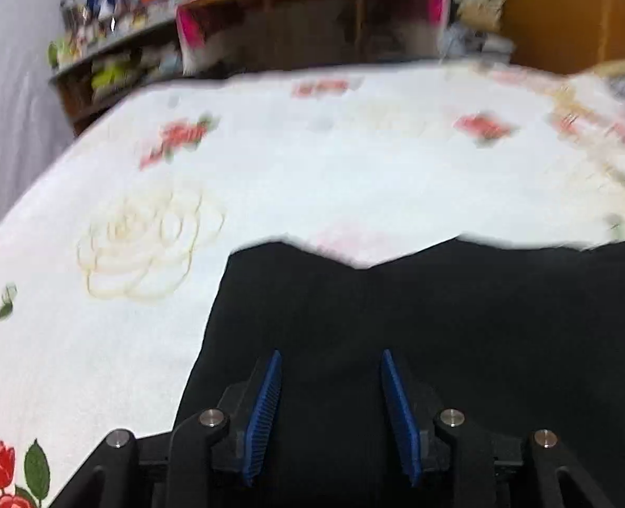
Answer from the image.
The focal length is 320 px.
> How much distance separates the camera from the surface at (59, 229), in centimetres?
32.5cm.
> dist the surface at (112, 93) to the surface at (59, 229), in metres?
1.216m.
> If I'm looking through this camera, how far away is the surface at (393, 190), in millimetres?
326mm.
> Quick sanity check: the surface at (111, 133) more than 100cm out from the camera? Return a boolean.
False
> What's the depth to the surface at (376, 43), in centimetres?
115.2cm.
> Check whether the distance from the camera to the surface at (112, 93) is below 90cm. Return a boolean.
False
